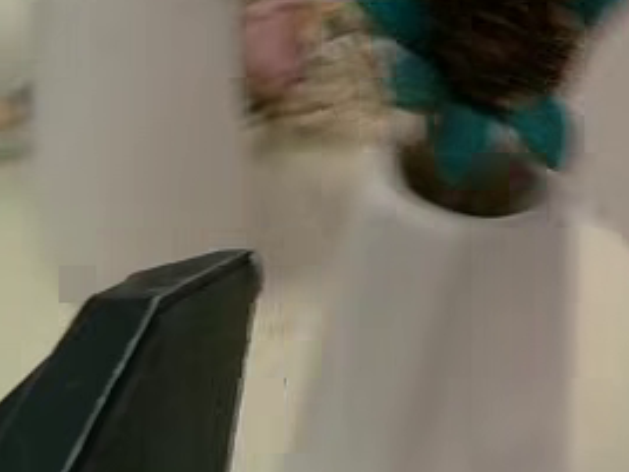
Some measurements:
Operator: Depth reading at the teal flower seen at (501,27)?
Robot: 15.7 cm
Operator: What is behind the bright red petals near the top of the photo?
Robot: The petals are teal, not red.
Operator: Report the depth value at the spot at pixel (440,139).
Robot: 17.2 cm
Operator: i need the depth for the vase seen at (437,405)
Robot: 19.2 cm
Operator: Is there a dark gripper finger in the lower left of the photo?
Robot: Yes, there is.
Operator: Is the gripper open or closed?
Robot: It can't be told for sure, because only one finger is clearly in view.
